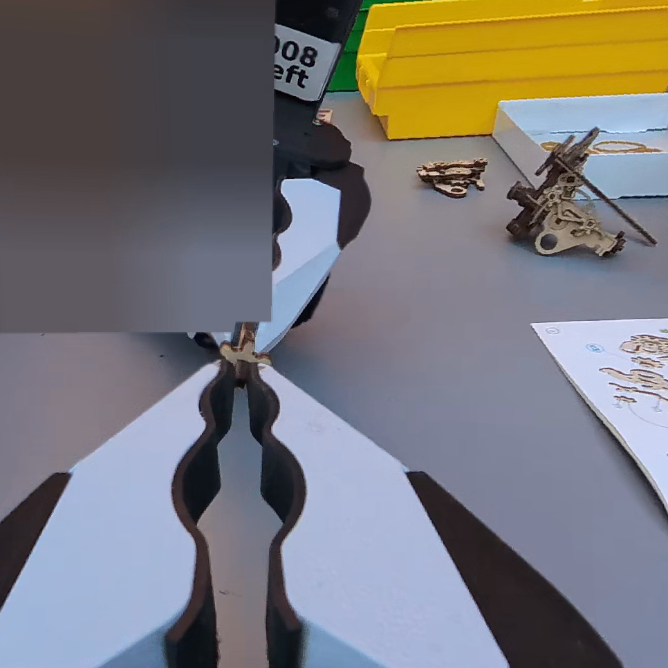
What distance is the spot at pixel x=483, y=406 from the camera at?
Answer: The spot at pixel x=483, y=406 sits about 10.7 in away.
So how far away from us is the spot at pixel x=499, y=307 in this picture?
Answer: 13.8 in from the camera.
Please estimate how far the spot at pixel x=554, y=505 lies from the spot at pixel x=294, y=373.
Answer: About 5.3 in, straight-line.
